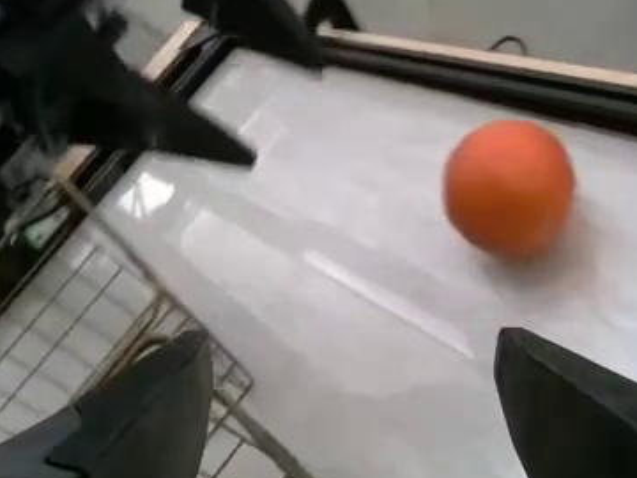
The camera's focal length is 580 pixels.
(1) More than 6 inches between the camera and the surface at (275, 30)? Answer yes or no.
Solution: yes
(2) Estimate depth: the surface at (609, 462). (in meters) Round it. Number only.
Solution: 0.07
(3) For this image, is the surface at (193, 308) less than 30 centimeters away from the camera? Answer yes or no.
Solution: no
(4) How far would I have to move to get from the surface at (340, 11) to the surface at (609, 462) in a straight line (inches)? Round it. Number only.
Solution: 23
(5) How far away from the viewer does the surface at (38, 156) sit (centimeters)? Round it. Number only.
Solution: 22
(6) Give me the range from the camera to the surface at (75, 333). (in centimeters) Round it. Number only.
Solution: 54
